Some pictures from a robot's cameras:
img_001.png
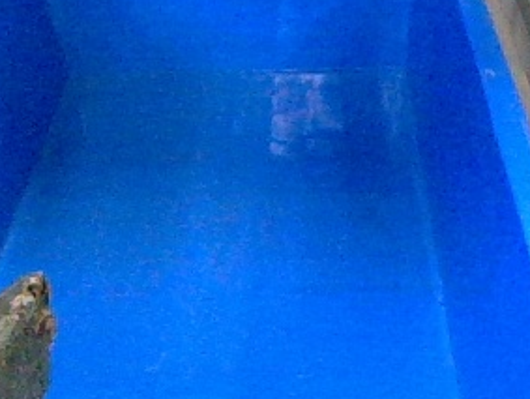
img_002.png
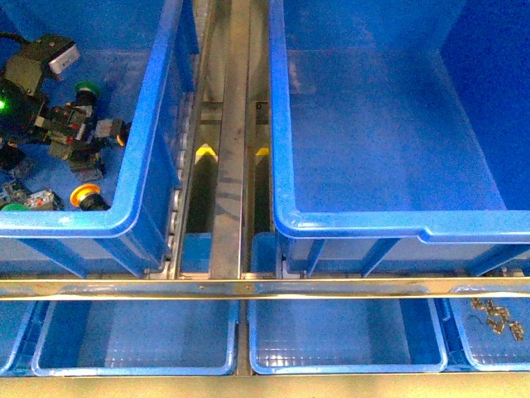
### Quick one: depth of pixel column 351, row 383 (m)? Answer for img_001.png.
Looking through the camera, pixel column 351, row 383 is about 0.465m away.

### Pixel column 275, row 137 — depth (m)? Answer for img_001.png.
Pixel column 275, row 137 lies at roughly 0.647m from the camera.

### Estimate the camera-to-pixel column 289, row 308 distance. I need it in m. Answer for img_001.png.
The depth of pixel column 289, row 308 is 0.512m.

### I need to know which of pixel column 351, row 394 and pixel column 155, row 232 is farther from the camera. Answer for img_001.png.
Given pixel column 351, row 394 and pixel column 155, row 232, the farther one from the lens is pixel column 155, row 232.

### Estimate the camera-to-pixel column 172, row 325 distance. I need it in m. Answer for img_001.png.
The camera sees pixel column 172, row 325 at a depth of 0.506m.

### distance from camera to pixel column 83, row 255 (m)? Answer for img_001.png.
The distance between the lens and pixel column 83, row 255 is 0.554m.

